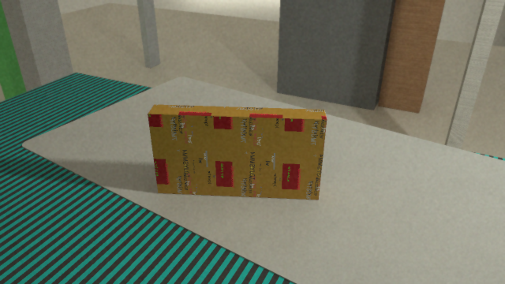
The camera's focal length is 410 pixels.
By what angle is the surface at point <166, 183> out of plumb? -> 0°
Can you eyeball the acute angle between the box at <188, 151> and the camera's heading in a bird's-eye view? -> 87°
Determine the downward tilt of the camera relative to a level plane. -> 29°
